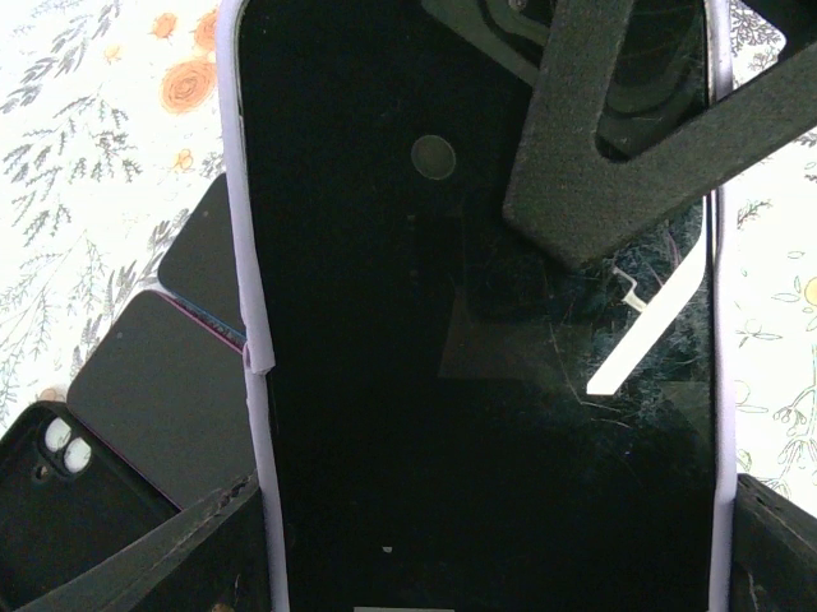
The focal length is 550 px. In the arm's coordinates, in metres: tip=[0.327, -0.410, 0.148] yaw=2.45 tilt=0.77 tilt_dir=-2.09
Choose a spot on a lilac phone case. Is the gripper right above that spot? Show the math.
Lilac phone case: pixel (254, 281)
Going straight down, the gripper lands at: (498, 504)
Offset right in the picture ≈ -0.030 m
Offset up in the picture ≈ 0.032 m
Picture right, in the arm's axes = (cos(yaw), sin(yaw)) = (cos(2.45), sin(2.45)) = (-0.770, 0.638)
Picture up, in the arm's axes = (-sin(yaw), cos(yaw)) = (-0.638, -0.770)
Move = offset right × picture right + offset up × picture up = -0.030 × (-0.770, 0.638) + 0.032 × (-0.638, -0.770) = (0.003, -0.044) m
Target = tip + move = (0.327, -0.410) + (0.003, -0.044) = (0.330, -0.454) m
Length of the move = √(0.003² + (-0.044)²) = 0.044 m
Lined up (within 0.02 m)? 0.044 ≥ 0.02, so no
